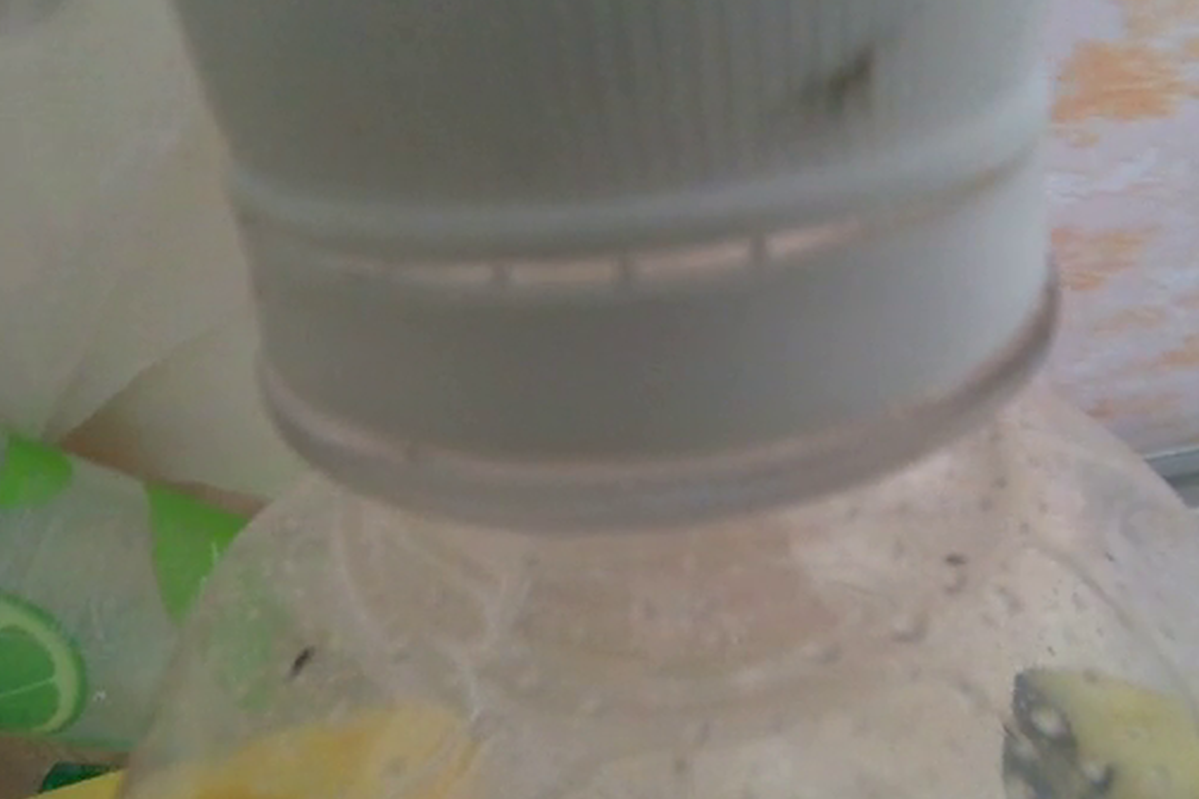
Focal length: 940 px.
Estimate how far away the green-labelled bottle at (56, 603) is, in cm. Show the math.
Physical size ≈ 5.3 cm
Endpoints: (10, 732), (106, 470)
Apparent size = √((106 − 10)² + (732 − 470)²) = 279 px
Depth = focal length × physical size / apparent size = 940 × 5.3 / 279 = 17.9 cm
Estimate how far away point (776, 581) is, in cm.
19.4
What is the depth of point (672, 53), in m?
0.129
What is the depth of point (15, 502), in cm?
17.9
